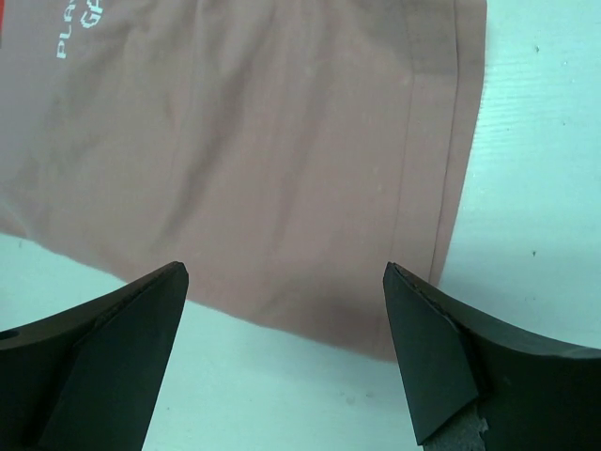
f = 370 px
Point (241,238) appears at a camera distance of 26.4 cm.
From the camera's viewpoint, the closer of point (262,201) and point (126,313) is point (126,313).
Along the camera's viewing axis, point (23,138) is 31.4 cm out.
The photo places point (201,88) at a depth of 25.9 cm.
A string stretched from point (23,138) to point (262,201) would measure 22.8 cm.
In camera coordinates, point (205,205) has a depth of 27.0 cm.
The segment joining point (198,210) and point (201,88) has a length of 8.7 cm.
